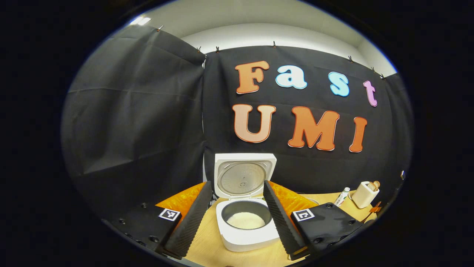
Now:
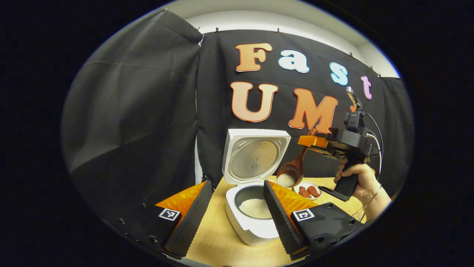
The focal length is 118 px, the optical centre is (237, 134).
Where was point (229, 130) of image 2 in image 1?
[216, 155]
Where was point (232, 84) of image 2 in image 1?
[234, 107]
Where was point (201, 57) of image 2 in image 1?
[205, 79]
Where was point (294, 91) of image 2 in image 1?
[292, 109]
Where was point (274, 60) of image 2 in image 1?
[271, 78]
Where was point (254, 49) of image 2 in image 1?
[252, 69]
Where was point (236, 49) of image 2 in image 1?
[235, 69]
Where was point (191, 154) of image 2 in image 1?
[199, 170]
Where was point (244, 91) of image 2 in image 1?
[244, 113]
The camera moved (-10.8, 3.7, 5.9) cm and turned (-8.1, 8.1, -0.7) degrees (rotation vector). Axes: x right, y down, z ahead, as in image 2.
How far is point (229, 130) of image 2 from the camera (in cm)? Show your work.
In image 1: (216, 155)
Lens distortion: small
Without the rotation = (216, 155) rotated by (8.1, -8.1, 0.7) degrees = (198, 138)
Parallax in x = 198 - 229 = -31 px
Pixels from centre = 198 - 237 = -39 px
Depth = (focal length * move right - pixels from centre * move ahead) / parallax = (118 * (-10.8) - (-39) * 5.9) / (-31) = (-1274.4 - (-230.1)) / (-31) = -1044.3 / (-31) = 33.7 cm
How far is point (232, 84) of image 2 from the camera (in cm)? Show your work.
In image 1: (234, 107)
Lens distortion: too large to triangulate
Depth by eye: about 76.9 cm
